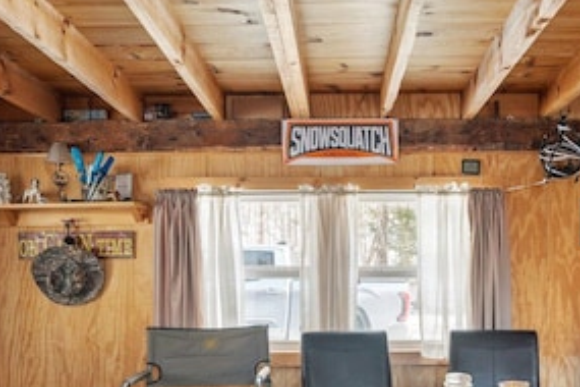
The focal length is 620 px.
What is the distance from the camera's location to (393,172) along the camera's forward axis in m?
3.46

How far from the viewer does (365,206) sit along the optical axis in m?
3.51

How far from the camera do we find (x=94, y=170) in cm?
352

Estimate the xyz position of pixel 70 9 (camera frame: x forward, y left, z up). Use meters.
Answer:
(2.67, 0.83, 0.70)

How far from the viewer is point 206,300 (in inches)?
135

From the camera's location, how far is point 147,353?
10.9ft

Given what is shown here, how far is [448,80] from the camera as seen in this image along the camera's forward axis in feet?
10.9

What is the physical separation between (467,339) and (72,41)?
7.32 feet

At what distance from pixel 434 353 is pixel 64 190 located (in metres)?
2.22

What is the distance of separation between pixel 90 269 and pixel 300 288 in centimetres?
113

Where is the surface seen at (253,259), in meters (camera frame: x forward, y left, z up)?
(3.56, 0.19, -0.39)

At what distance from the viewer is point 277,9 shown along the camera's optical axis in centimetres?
218

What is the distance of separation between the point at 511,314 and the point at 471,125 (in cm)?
107

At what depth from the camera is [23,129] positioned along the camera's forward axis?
3.65m

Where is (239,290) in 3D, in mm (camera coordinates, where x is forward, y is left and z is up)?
(3426, 263, -540)

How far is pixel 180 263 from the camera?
342 cm

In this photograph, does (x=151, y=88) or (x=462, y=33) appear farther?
(x=151, y=88)

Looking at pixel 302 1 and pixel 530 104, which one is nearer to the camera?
pixel 302 1

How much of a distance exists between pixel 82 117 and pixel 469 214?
2.23 m

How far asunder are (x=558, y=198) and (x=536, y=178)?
172 millimetres

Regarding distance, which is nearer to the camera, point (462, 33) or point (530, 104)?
point (462, 33)
